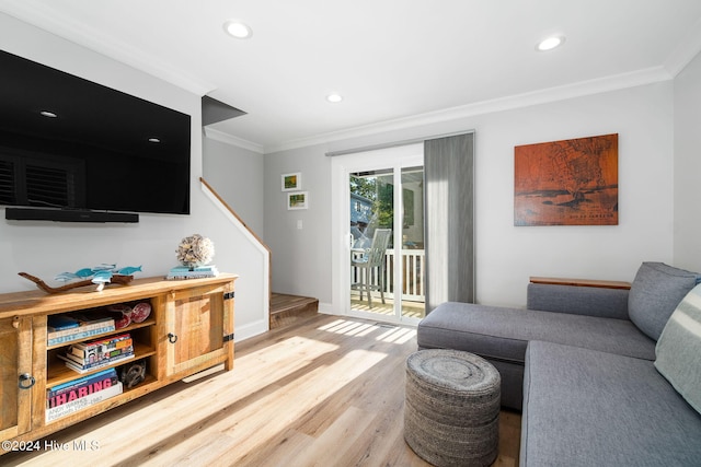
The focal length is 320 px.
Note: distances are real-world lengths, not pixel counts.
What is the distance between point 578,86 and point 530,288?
1799 millimetres

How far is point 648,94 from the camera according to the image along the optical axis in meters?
2.56

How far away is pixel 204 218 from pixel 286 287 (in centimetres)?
201

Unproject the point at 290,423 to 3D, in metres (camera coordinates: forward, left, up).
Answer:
(1.78, 0.33, -1.06)

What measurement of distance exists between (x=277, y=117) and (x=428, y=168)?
1.76 meters

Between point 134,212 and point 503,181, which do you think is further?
point 503,181

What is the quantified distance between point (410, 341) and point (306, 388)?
4.27 ft

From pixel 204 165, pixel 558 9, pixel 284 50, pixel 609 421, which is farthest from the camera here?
pixel 204 165

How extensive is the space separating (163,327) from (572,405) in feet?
7.14

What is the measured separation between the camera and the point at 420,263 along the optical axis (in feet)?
12.3

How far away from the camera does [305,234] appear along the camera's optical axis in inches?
172

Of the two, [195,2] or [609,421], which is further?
[195,2]

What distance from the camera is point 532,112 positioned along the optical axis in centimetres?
297

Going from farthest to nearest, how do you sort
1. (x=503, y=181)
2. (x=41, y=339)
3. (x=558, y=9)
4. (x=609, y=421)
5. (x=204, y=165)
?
1. (x=204, y=165)
2. (x=503, y=181)
3. (x=558, y=9)
4. (x=41, y=339)
5. (x=609, y=421)

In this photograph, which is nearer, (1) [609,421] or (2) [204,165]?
(1) [609,421]

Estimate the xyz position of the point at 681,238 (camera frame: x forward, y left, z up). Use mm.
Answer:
(2355, -2449, -40)

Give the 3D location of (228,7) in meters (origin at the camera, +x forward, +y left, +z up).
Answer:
(1.81, 0.69, 1.29)

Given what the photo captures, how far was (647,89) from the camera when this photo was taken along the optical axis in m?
2.56

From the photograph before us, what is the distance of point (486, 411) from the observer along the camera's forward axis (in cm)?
143

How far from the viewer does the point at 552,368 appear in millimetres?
1449

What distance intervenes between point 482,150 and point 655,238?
1.56 meters

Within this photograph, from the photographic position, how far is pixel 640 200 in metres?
2.58

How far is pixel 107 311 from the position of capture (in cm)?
198
